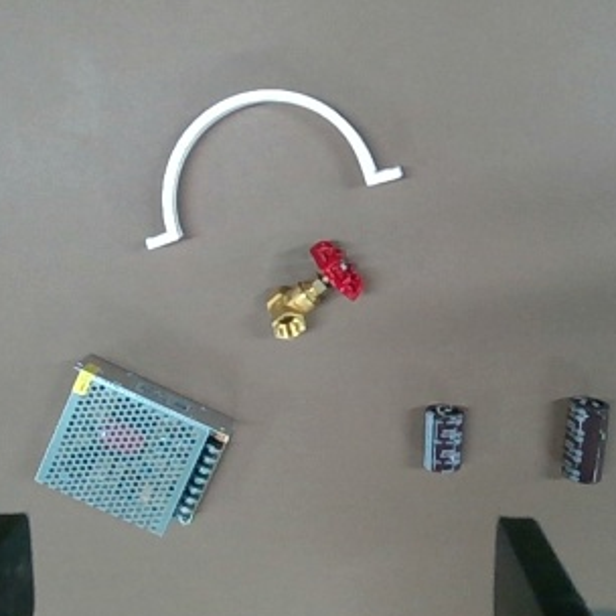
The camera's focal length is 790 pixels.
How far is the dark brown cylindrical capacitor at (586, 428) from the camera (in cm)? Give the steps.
Actual size ≈ 6.6 cm
Opposite edges: (581, 483), (589, 398)
Size in pixels = √((589 - 581)² + (483 - 398)²) = 85 px
Depth = focal length × actual size / size in pixels = 790 × 6.6 / 85 = 61.3 cm
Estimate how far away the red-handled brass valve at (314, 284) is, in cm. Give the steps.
Actual size ≈ 7.2 cm
Opposite edges: (270, 313), (349, 262)
Size in pixels = √((349 - 270)² + (313 - 262)²) = 94 px
Depth = focal length × actual size / size in pixels = 790 × 7.2 / 94 = 60.5 cm
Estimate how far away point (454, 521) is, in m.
0.64
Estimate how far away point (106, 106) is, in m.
0.61
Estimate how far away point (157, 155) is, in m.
0.61
